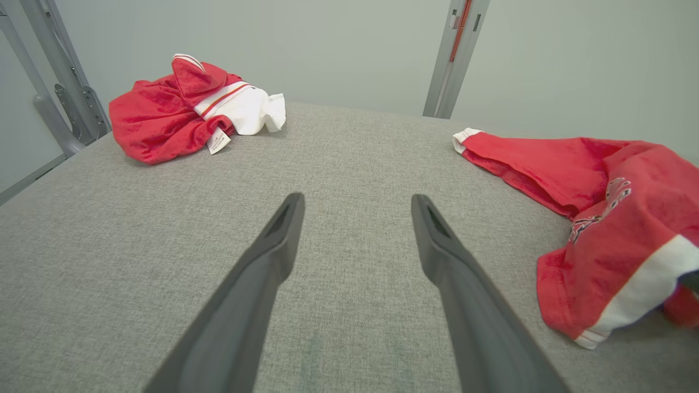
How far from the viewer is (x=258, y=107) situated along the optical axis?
1.087ft

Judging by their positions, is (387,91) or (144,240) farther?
(387,91)

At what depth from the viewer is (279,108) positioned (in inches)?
14.13

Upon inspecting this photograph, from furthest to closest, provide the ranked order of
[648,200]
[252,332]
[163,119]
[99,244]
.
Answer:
1. [163,119]
2. [99,244]
3. [648,200]
4. [252,332]

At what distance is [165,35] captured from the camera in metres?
0.658

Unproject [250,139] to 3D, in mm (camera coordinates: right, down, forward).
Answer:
(-117, -57, 314)

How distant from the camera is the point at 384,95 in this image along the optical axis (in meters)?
0.719

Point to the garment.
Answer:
(605, 197)

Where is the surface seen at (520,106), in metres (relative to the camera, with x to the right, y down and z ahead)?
(0.453, -0.217, 0.698)

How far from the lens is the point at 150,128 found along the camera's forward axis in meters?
0.268

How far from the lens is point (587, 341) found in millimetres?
159

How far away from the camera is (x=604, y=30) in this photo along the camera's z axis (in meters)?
0.576

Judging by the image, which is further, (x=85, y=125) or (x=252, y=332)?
(x=85, y=125)

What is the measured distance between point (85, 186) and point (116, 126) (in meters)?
0.065

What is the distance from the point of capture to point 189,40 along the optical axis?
0.663 m

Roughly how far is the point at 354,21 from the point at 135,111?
51.7 cm

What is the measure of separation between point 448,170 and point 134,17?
83.4 centimetres

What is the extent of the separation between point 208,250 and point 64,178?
0.650 ft
